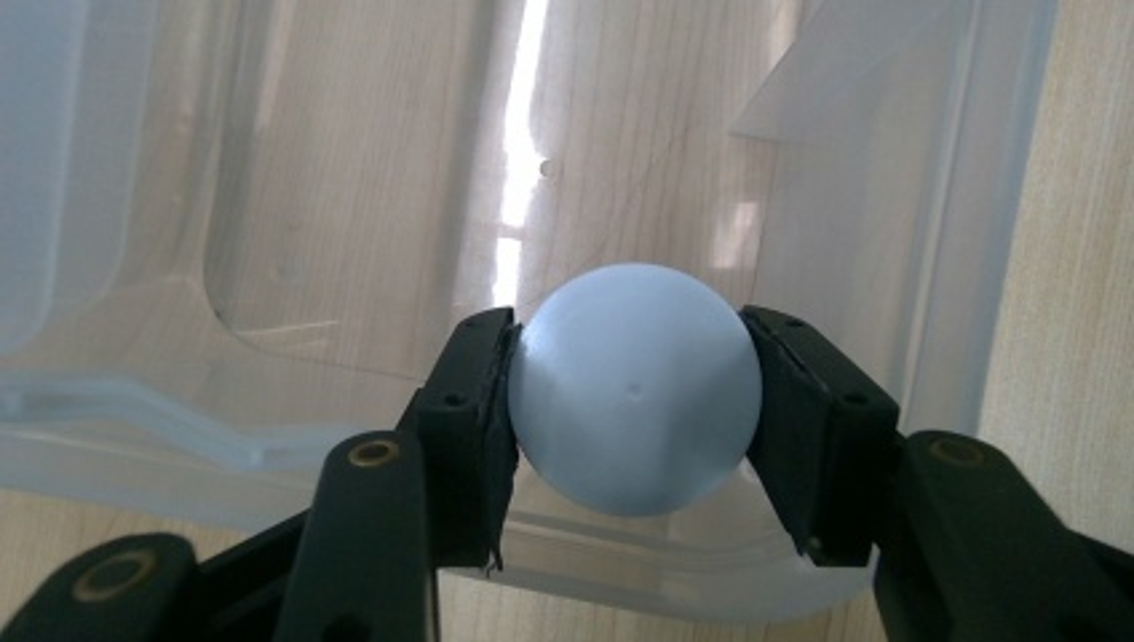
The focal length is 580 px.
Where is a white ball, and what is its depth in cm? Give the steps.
Pixel: (635, 365)
Endpoints: (509, 390), (760, 390)
Apparent size = 760 - 509 = 251 px
True size ≈ 3.8 cm
Depth = focal length × true size / apparent size = 580 × 3.8 / 251 = 8.8 cm
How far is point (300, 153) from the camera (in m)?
0.185
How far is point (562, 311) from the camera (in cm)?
8.9
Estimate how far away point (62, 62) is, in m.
0.188
